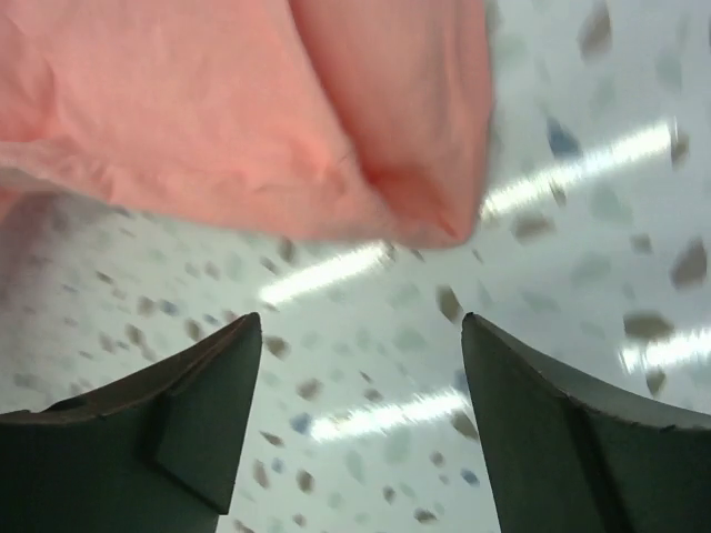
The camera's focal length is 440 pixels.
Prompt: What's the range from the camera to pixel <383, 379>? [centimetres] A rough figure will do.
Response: Roughly 27 cm.

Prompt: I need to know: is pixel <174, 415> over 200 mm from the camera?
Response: no

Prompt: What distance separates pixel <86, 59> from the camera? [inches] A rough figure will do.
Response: It's 12 in away.

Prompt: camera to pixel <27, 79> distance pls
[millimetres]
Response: The camera is 325 mm from pixel <27, 79>.

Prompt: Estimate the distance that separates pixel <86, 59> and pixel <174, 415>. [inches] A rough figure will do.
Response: Estimated: 13 in.

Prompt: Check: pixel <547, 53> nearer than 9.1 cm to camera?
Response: no

